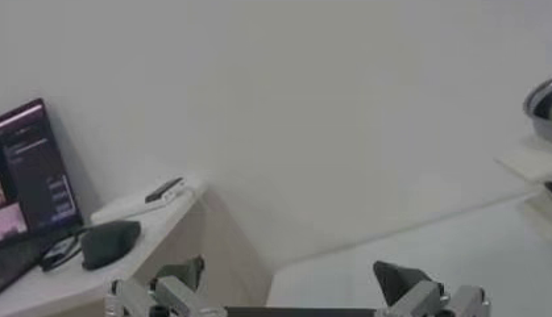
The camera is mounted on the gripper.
distance camera the point at x=273, y=1
Reply in plain English.

The point at x=273, y=1 appears at a camera distance of 69.7 centimeters.

What's the distance between the point at x=532, y=73 and the point at x=70, y=292? Reply in plain English.

The vector from the point at x=532, y=73 to the point at x=70, y=292 has a length of 71.1 centimeters.

Report the depth value at the point at x=531, y=26. Reply in plain English.

The point at x=531, y=26 lies at roughly 64.5 centimeters from the camera.

how far away is the point at x=314, y=161 from the camera in this shot
Reply in plain English.

The camera sees the point at x=314, y=161 at a depth of 75.3 centimeters.

Is the point at x=70, y=292 or is the point at x=532, y=73 the farther one from the camera? Reply in plain English.

Ranking the point at x=70, y=292 and the point at x=532, y=73 by depth, the farther comes out as the point at x=532, y=73.

please estimate depth for the point at x=40, y=63
Reply in plain English.

The point at x=40, y=63 has a depth from the camera of 79.3 centimeters.

How far away does the point at x=193, y=88 sit from the point where this was shot? Reply in plain English.

The camera sees the point at x=193, y=88 at a depth of 75.5 centimeters.

